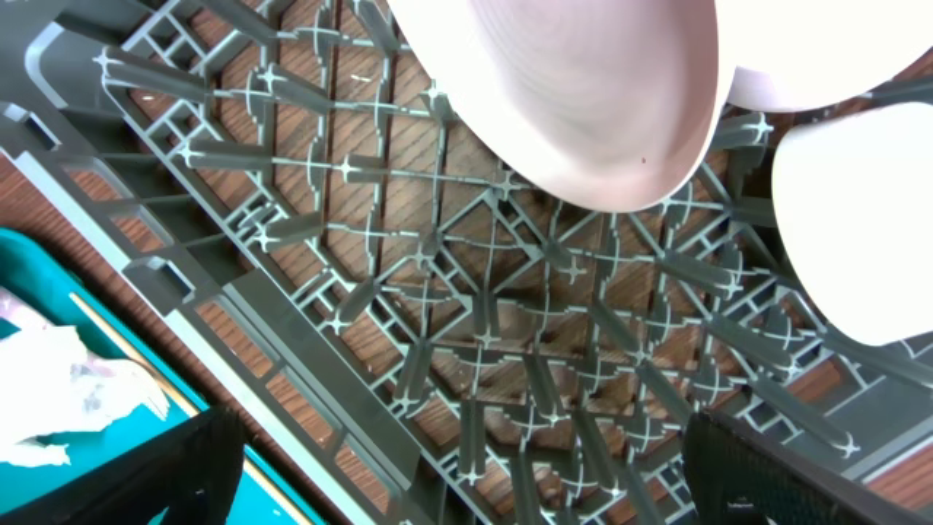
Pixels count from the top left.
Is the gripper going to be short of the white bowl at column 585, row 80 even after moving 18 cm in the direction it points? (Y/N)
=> N.
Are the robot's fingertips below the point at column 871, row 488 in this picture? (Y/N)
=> N.
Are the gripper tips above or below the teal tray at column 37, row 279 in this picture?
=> The gripper tips appear below the teal tray at column 37, row 279 in the picture.
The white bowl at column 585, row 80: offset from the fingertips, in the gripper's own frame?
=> Move the gripper 0.048 m right, 0.058 m up and 0.128 m forward.
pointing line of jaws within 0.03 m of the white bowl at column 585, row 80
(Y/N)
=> N.
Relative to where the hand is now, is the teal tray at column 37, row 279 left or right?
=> Left, I think.
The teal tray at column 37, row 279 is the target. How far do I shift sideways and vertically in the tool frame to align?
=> The sideways and vertical offset from the gripper's axis to the teal tray at column 37, row 279 is 0.294 m left and 0.075 m down.
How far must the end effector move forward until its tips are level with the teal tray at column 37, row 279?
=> 0.214 m.
